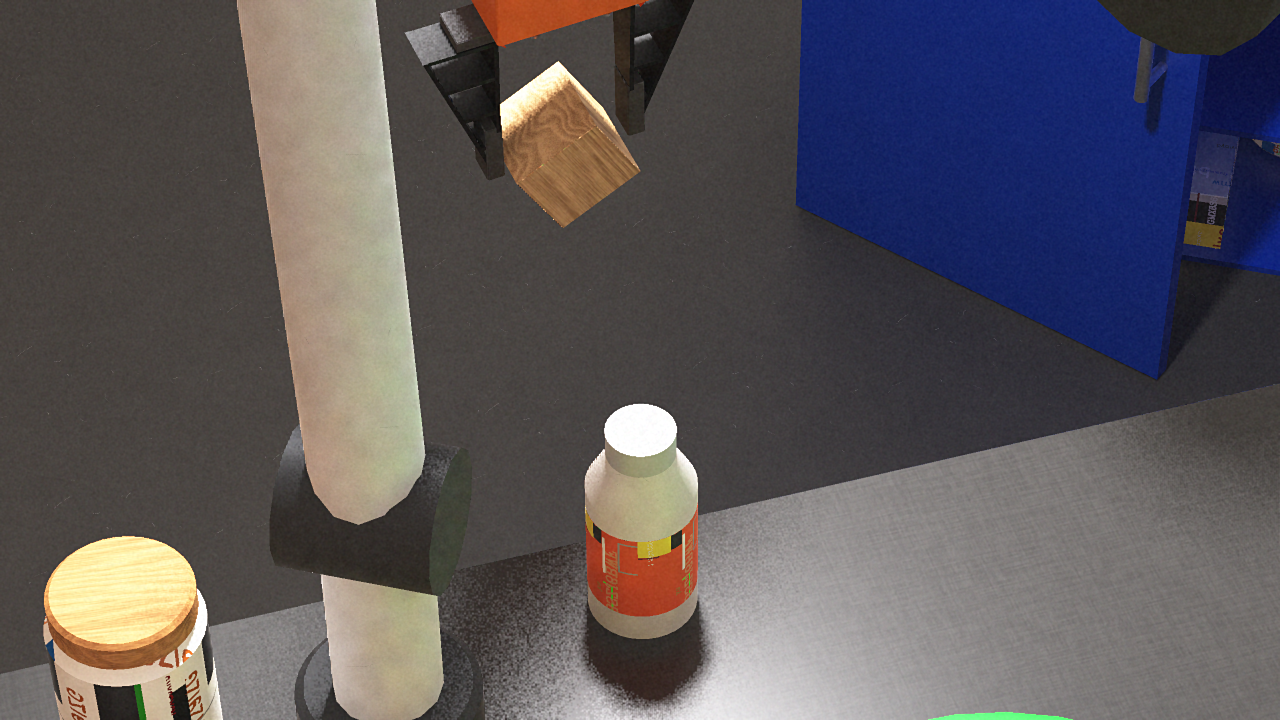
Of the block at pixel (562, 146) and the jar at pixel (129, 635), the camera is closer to the jar.
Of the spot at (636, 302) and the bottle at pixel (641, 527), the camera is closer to the bottle at pixel (641, 527).
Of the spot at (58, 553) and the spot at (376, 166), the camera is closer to the spot at (376, 166).
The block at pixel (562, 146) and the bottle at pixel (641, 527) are 0.20 meters apart.
